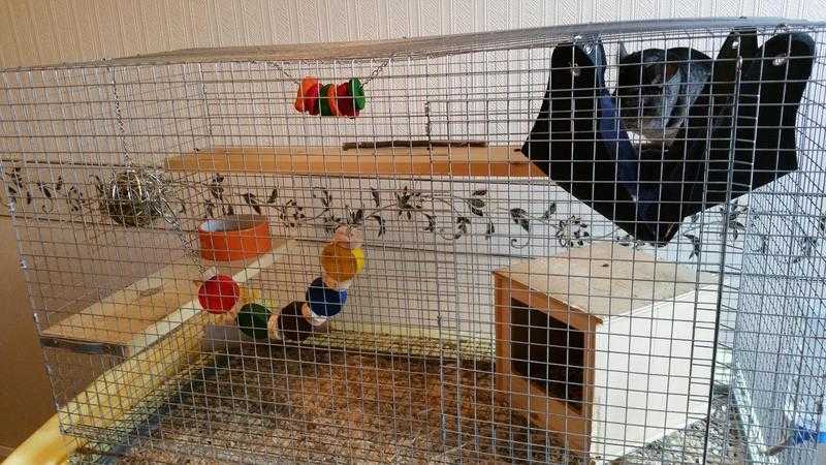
Q1. How wide does the hand have to open to take the metal hay ball?
A1. 0.10 m

Q2. Estimate how far from the lens the metal hay ball is.
A2. 1.77 m

Q3. What distance separates the wooden platform near column 357, row 161 from the camera?
A3. 1.69 m

Q4. The metal hay ball near column 133, row 197 is how far from the wooden platform near column 357, row 161?
A4. 0.40 m

Q5. How long would the wooden platform near column 357, row 161 be if I held it up to a ruler?
A5. 0.62 m

